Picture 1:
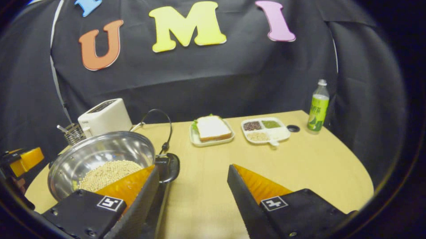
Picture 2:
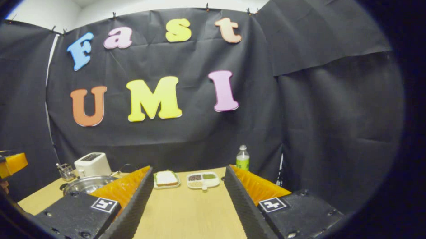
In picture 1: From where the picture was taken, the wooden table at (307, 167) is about 31.0 centimeters away.
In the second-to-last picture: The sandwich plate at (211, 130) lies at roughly 48.5 centimeters from the camera.
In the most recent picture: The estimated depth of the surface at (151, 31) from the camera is 88.3 centimeters.
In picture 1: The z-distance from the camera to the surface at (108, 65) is 54.3 centimeters.
